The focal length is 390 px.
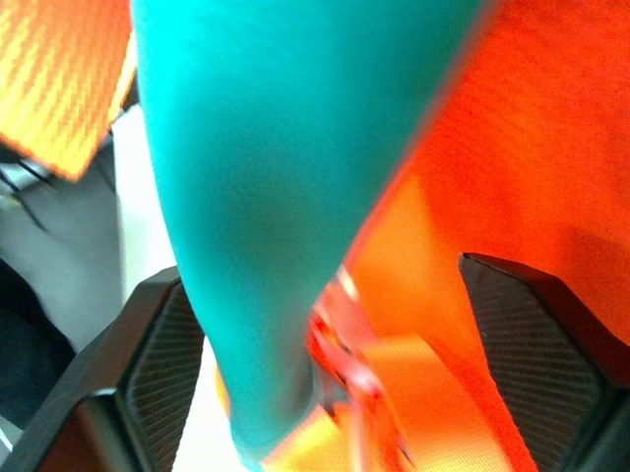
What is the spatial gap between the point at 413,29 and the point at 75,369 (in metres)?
0.078

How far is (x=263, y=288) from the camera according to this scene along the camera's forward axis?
2.66 inches

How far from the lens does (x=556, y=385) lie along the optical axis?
6.5 centimetres

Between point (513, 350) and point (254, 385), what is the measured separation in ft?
0.181

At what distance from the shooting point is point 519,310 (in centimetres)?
7.5

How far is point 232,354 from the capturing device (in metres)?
0.077

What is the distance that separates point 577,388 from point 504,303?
2.2 cm

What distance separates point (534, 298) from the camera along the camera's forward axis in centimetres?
7.0

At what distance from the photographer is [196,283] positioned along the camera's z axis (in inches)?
2.69

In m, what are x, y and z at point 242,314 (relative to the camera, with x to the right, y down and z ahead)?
(-0.012, 0.014, 0.070)

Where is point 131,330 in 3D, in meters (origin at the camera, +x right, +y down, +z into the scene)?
(-0.030, 0.016, 0.065)

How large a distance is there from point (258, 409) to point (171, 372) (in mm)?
39

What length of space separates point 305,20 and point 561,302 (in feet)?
0.214

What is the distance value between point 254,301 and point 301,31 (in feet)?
0.146

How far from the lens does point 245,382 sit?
0.277 feet

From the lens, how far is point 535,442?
71 millimetres

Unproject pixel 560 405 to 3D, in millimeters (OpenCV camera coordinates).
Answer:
(42, 29, 65)

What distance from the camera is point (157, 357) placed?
0.211 feet
